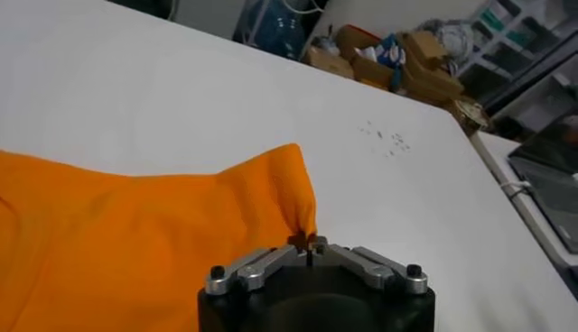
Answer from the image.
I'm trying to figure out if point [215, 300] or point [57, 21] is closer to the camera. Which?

point [215, 300]

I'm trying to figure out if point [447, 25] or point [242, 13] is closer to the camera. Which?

point [242, 13]

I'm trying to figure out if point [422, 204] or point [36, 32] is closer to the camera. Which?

point [36, 32]

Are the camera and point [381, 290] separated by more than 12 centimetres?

yes

